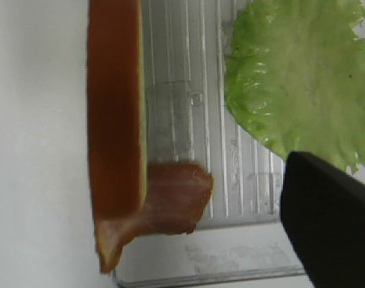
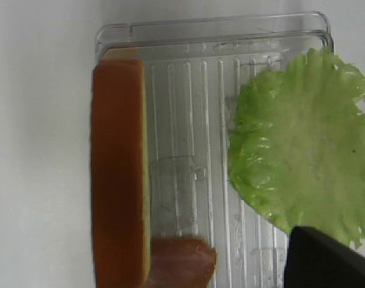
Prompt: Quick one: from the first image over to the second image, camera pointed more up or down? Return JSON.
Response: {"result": "up"}

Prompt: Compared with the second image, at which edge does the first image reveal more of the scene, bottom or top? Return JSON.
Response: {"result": "bottom"}

